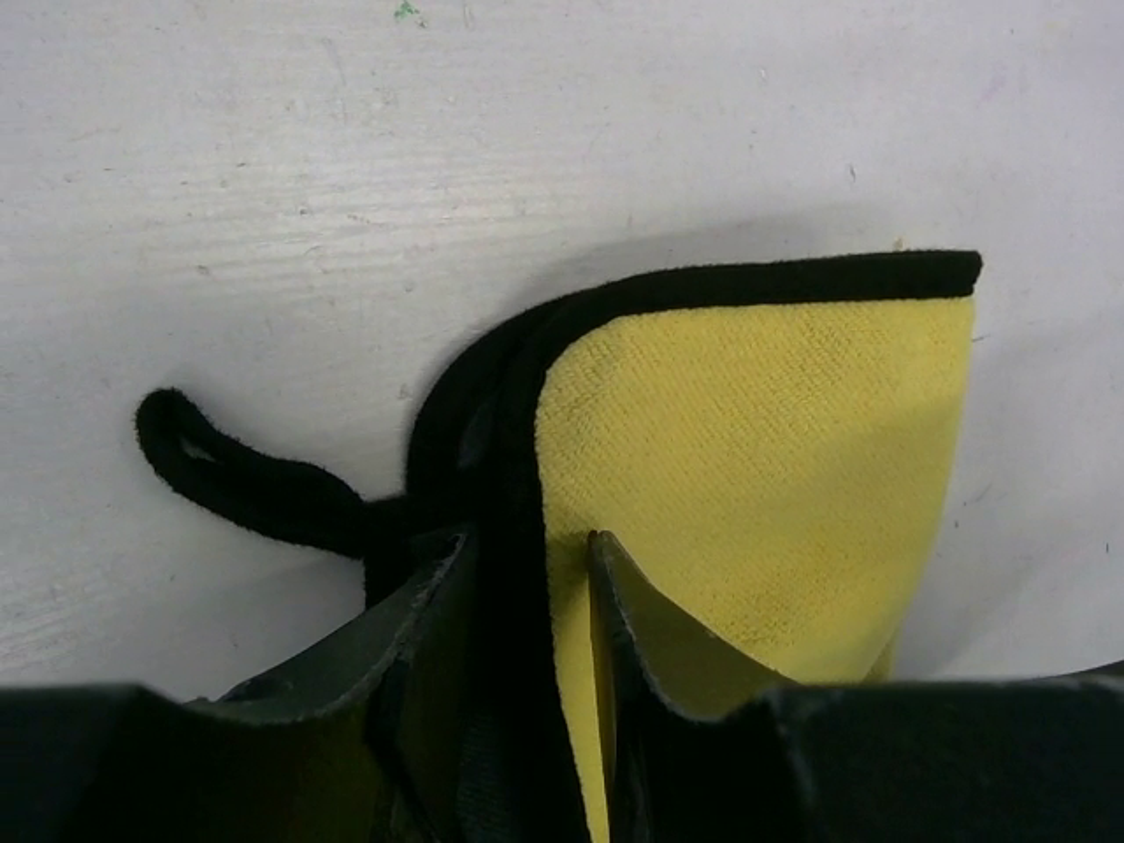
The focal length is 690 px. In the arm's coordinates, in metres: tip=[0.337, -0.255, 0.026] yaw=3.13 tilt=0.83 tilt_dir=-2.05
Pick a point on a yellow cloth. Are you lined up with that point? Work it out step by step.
Yellow cloth: at (763, 448)
Where the gripper would land if lowered straight down: (535, 540)
Error right in the image ≈ 0.057 m
Error up in the image ≈ 0.018 m
Image right, in the arm's axes = (cos(yaw), sin(yaw)) = (cos(3.13), sin(3.13)) = (-1.000, 0.012)
Image up, in the arm's axes = (-sin(yaw), cos(yaw)) = (-0.012, -1.000)
Move = error right × image right + error up × image up = 0.057 × (-1.000, 0.012) + 0.018 × (-0.012, -1.000) = (-0.057, -0.017) m
Goal = tip + move = (0.337, -0.255) + (-0.057, -0.017) = (0.280, -0.272) m
Distance to move = √((-0.057)² + (-0.017)²) = 0.059 m
Lined up (within 0.02 m)? 0.059 ≥ 0.02, so no
